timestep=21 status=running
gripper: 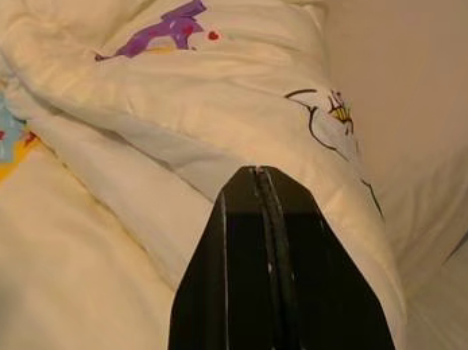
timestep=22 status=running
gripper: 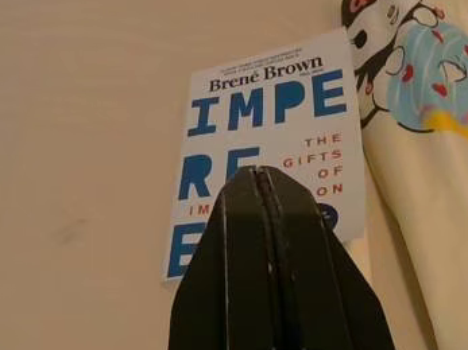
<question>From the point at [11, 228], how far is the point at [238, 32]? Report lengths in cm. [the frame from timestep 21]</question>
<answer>22.9 cm.</answer>
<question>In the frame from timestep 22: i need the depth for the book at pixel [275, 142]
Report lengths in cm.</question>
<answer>41.2 cm.</answer>
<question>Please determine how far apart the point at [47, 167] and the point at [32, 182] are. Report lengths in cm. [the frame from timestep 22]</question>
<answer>1.7 cm.</answer>
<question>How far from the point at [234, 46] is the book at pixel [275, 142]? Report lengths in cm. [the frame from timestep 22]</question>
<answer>15.5 cm.</answer>
